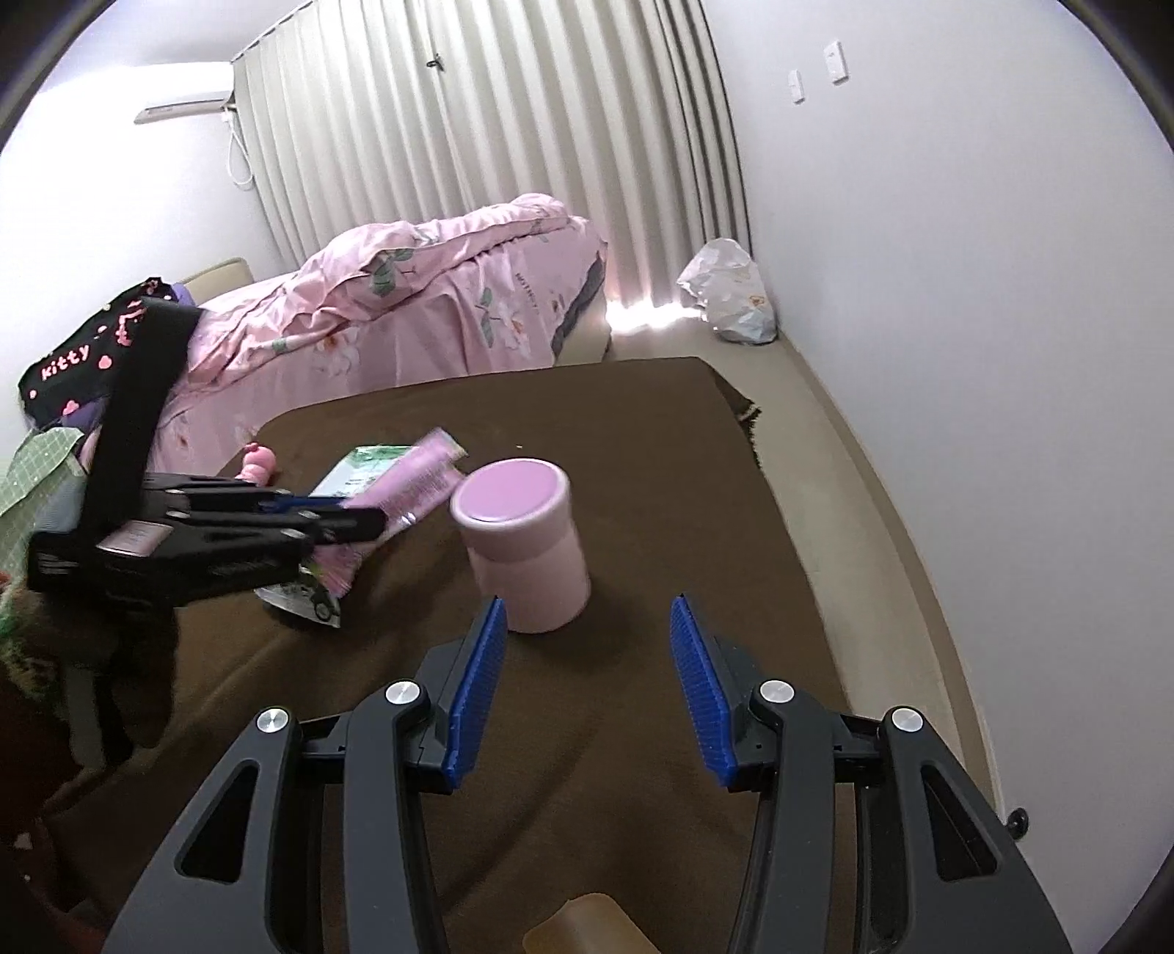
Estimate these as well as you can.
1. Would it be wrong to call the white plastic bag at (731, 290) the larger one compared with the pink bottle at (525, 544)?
No
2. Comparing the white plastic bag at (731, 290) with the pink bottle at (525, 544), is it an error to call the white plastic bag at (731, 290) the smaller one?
Yes
